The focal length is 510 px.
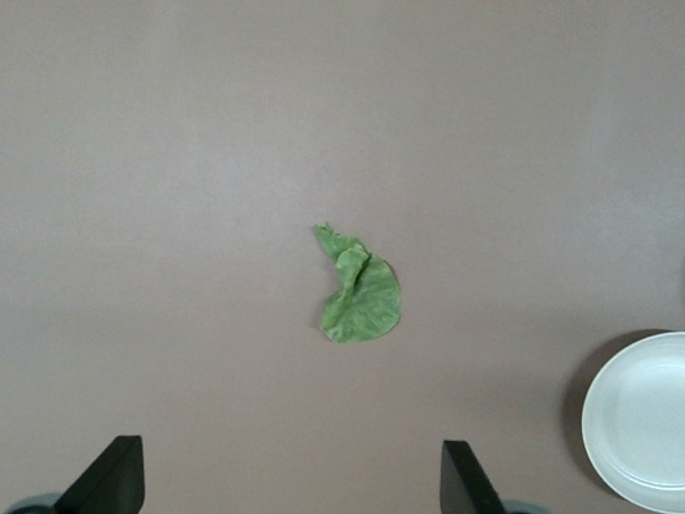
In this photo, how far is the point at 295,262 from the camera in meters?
0.604

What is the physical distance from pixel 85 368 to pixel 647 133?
2.368ft

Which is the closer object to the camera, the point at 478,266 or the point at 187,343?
the point at 478,266

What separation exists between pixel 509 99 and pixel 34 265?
61.7cm

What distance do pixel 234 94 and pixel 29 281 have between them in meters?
0.359

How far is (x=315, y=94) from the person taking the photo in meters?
0.596

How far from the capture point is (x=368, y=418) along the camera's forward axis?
59.8 centimetres

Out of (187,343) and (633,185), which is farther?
(187,343)

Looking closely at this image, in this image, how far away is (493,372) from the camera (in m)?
0.582

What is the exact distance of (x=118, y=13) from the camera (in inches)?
24.34

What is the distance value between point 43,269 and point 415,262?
0.473 meters

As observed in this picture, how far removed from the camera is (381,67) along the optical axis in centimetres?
58.7

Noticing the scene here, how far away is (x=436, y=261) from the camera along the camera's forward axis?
58.6cm

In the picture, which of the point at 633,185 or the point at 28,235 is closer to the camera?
the point at 633,185

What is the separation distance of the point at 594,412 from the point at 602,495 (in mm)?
102

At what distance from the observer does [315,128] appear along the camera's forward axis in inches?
23.50

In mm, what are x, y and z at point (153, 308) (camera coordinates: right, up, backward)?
(-237, -65, -623)

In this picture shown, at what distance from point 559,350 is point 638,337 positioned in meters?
0.085

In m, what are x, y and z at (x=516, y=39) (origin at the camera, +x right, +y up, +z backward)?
(0.192, 0.240, -0.572)

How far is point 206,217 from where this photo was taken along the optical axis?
2.012ft

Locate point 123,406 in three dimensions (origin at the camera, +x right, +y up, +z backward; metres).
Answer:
(-0.281, -0.192, -0.631)
